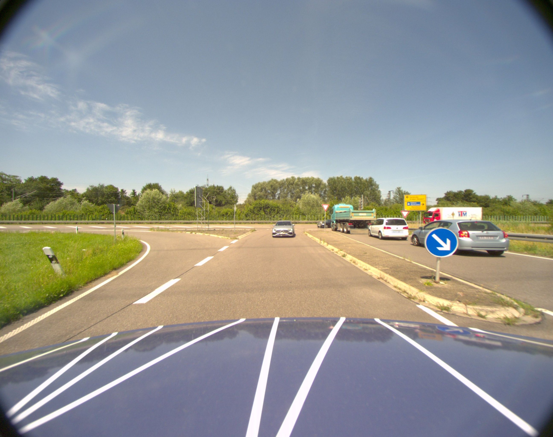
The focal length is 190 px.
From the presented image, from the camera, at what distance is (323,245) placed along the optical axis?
455 inches

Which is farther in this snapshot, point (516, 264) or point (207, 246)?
point (207, 246)

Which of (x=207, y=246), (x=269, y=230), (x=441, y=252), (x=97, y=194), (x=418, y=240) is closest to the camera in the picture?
(x=441, y=252)

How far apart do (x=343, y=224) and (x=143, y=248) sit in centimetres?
1837

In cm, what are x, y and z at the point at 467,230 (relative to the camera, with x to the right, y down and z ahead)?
(737, 40, 754)

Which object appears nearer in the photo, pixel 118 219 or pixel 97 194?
pixel 118 219

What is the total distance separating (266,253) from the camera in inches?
369

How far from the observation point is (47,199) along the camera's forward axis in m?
65.4

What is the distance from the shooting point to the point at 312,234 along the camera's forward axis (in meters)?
19.6

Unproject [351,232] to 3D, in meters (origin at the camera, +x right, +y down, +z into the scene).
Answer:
(7.40, 1.15, 19.41)

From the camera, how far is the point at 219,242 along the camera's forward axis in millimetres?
14156

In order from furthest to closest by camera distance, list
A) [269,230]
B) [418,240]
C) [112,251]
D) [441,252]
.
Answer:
[269,230] → [418,240] → [112,251] → [441,252]

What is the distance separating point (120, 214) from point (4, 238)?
2434 centimetres

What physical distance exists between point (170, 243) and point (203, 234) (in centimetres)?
471

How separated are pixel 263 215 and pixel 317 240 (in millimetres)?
30185

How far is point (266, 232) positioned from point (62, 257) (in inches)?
656

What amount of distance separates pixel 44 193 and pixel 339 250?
10030 centimetres

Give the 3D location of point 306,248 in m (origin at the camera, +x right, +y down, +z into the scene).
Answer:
(1.65, 1.57, 10.95)

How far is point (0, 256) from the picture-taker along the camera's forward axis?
35.7 feet

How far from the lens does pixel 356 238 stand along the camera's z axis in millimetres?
16688

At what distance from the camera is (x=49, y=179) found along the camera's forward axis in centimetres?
6687

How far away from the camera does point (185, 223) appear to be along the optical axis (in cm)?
4183

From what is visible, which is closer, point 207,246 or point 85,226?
point 207,246
